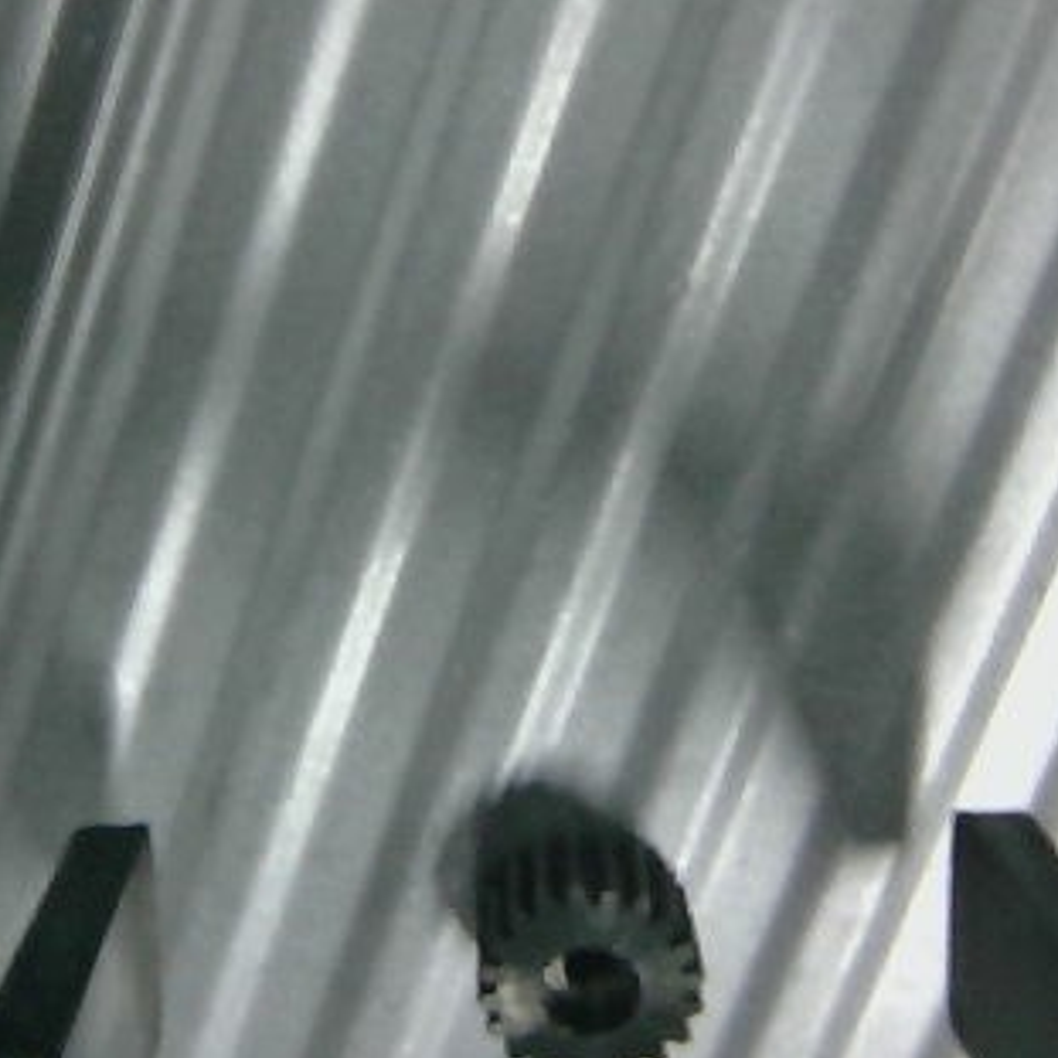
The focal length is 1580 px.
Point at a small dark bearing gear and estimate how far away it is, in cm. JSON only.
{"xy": [590, 940], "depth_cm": 14.8}
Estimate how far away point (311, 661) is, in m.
0.154
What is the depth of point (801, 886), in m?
0.158
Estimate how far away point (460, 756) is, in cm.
15.6
